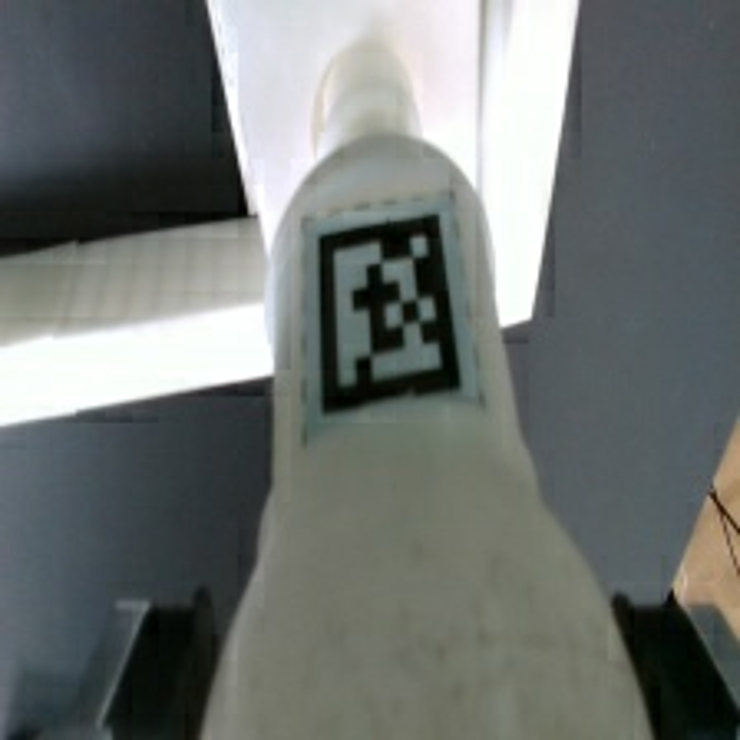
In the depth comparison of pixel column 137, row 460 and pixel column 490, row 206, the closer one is pixel column 490, row 206.
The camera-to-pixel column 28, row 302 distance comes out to 0.183 metres.
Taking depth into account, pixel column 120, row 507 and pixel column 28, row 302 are 0.090 metres apart.
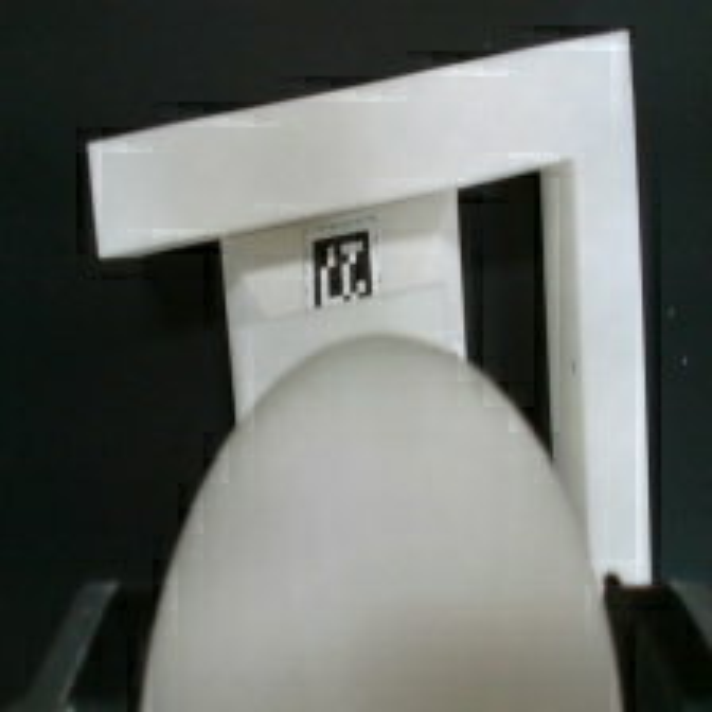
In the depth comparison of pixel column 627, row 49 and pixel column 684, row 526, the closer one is pixel column 627, row 49.
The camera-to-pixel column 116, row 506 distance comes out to 0.192 metres.
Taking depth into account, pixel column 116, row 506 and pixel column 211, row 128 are 0.095 metres apart.
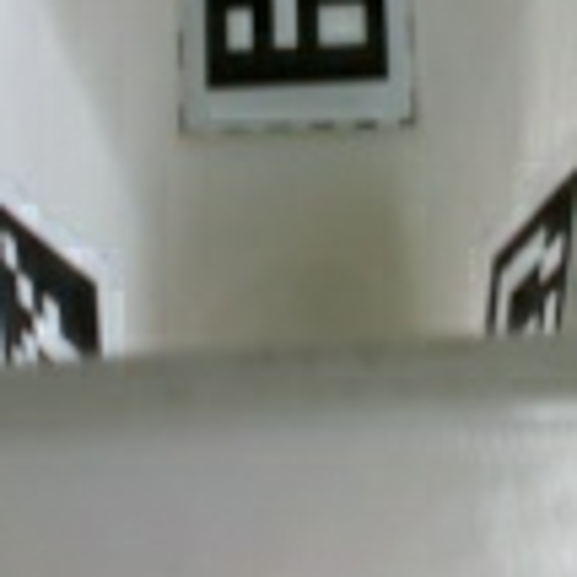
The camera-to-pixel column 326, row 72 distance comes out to 0.082 metres.
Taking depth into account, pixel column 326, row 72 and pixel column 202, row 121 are 0.012 metres apart.
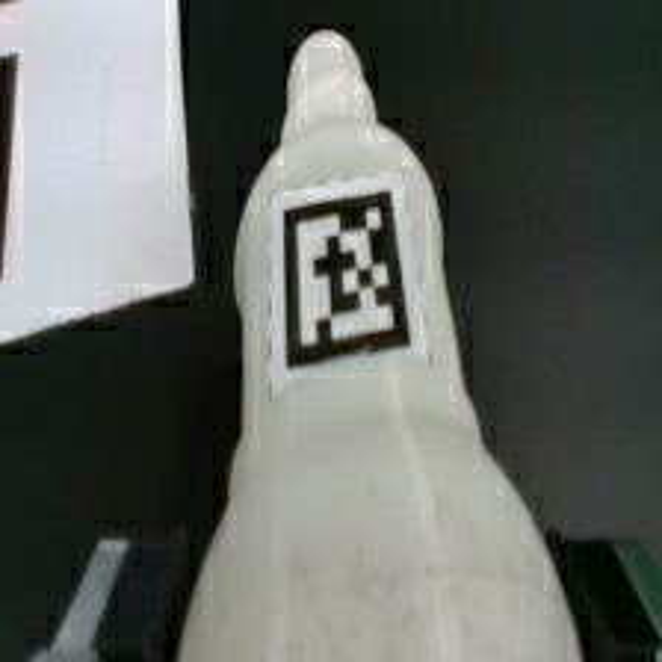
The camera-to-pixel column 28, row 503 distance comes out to 0.107 metres.
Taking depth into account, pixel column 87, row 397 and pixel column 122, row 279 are 0.020 metres apart.
